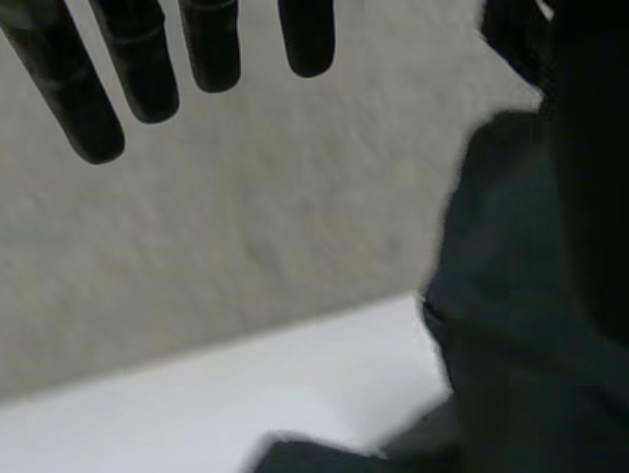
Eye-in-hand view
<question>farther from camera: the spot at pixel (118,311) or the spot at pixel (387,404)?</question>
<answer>The spot at pixel (118,311)</answer>
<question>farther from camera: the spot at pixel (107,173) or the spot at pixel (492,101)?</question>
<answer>The spot at pixel (492,101)</answer>
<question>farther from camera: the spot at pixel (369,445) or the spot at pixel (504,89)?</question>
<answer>The spot at pixel (504,89)</answer>
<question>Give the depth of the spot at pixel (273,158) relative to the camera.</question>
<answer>736 mm</answer>
